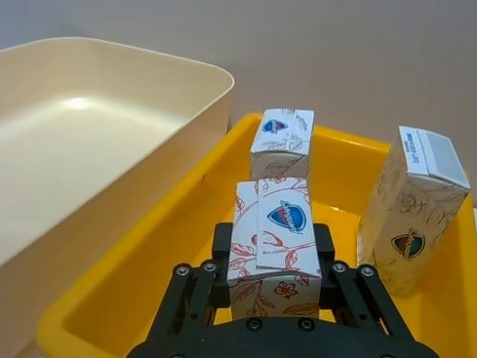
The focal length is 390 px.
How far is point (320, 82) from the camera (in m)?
0.373
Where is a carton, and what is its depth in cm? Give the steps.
Location: (273, 273)
Endpoints: (230, 248), (315, 246)
Apparent span = √((315 - 230)² + (248 - 246)²) = 85 px
Actual span ≈ 3.3 cm
Depth = focal length × actual span / apparent span = 390 × 3.3 / 85 = 15.1 cm
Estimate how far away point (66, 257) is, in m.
0.207
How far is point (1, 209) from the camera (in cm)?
31.2
